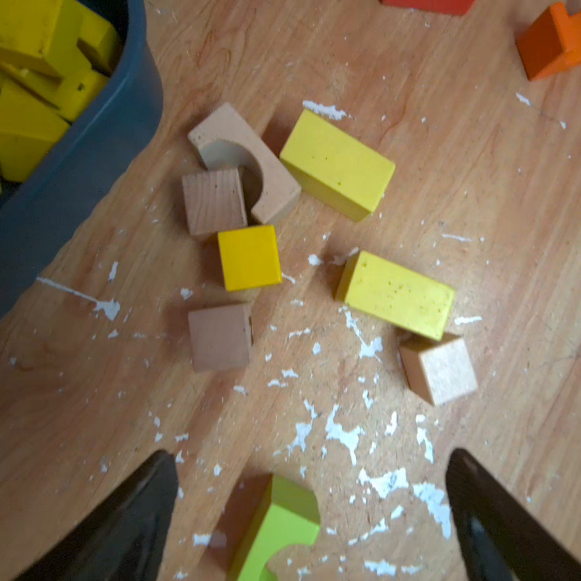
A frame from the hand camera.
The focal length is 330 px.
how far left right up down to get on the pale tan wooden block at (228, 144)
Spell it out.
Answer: Forty-three millimetres left, seventy-one millimetres up
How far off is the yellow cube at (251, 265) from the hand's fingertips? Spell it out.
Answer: One hundred millimetres
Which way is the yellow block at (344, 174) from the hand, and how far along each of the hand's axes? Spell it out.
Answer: Nineteen millimetres right, fifty-seven millimetres up, one hundred twenty millimetres forward
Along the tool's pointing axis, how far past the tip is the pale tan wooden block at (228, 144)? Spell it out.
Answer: One hundred twenty-four millimetres
